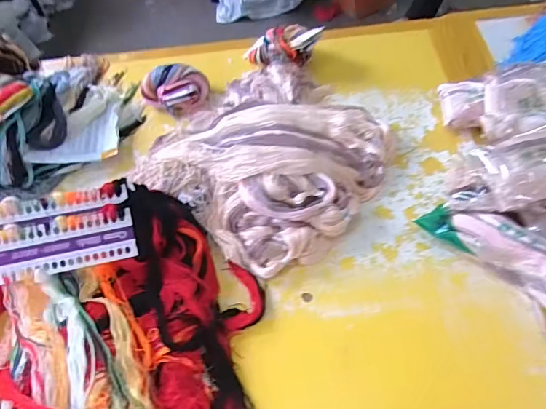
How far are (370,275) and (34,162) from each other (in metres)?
0.801

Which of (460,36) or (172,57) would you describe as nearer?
(460,36)

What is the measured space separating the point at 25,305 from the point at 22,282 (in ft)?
0.124

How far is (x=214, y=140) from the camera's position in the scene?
0.950 metres

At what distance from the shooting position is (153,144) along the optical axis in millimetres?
1009

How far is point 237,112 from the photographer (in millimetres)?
1034

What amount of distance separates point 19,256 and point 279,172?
18.57 inches

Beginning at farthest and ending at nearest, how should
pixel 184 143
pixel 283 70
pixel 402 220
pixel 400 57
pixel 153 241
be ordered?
pixel 400 57, pixel 283 70, pixel 184 143, pixel 402 220, pixel 153 241

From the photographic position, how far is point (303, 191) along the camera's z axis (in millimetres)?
828

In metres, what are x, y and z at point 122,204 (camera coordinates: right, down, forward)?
(-0.263, -0.001, 0.756)

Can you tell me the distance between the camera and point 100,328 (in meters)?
0.672

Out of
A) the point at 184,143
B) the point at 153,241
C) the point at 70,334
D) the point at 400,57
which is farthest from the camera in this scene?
the point at 400,57

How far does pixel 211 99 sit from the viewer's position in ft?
3.800

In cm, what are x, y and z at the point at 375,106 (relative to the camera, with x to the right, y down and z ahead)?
(25.3, -24.3, 106.9)

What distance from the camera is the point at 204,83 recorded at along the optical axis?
3.773 feet

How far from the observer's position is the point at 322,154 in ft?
2.857

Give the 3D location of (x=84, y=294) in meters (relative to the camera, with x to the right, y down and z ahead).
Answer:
(-0.323, 0.154, 0.737)

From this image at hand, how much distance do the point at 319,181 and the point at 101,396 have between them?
1.673 ft

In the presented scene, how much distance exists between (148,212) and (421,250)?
0.495m

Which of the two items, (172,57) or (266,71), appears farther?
(172,57)

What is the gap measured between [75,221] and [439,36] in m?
1.061

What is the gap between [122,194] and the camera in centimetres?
76.1

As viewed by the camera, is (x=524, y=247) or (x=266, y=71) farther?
(x=266, y=71)
